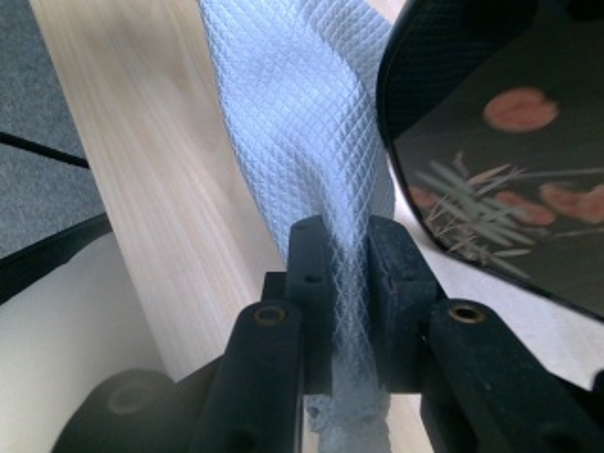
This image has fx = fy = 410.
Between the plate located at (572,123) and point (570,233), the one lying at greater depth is point (570,233).
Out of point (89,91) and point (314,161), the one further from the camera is point (89,91).
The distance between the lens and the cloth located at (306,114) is 3.9 inches.
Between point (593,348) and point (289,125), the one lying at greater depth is point (593,348).
